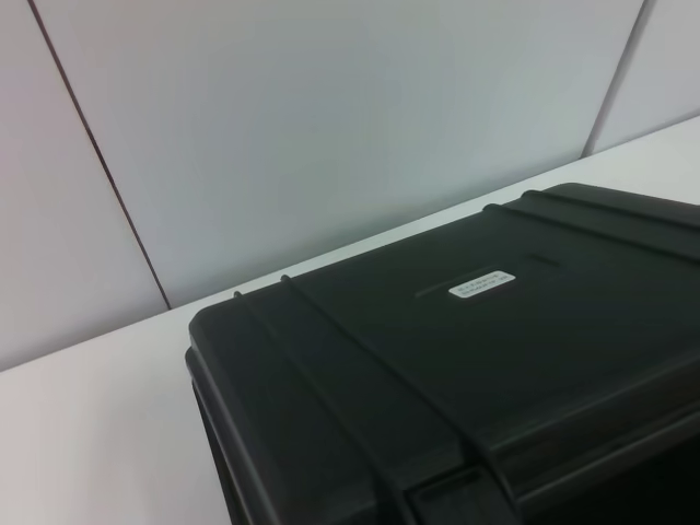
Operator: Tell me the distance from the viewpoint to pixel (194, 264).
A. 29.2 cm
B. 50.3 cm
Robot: B. 50.3 cm
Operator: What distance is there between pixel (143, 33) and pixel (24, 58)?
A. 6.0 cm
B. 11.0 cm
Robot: A. 6.0 cm
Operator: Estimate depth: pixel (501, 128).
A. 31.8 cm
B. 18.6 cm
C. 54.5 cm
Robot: C. 54.5 cm
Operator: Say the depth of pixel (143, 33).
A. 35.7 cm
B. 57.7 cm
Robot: A. 35.7 cm
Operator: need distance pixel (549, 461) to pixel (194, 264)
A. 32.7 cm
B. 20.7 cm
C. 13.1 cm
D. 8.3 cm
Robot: A. 32.7 cm
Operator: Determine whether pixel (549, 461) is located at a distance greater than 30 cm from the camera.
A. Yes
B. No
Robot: B. No
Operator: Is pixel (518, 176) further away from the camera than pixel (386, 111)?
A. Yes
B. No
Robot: A. Yes
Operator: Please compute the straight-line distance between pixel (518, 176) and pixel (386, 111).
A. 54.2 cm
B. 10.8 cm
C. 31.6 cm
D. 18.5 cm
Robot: D. 18.5 cm
